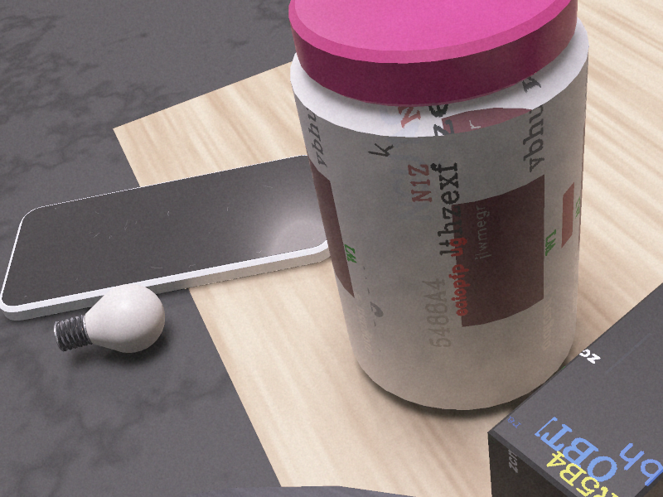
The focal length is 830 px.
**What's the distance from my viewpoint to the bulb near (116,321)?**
0.301 metres

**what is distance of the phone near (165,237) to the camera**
0.353 metres

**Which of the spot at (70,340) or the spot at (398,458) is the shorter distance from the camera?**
the spot at (398,458)

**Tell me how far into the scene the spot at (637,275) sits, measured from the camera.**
0.305 metres

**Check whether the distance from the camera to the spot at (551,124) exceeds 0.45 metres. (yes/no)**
no

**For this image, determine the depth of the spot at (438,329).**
0.242 metres

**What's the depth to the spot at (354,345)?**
0.283 metres

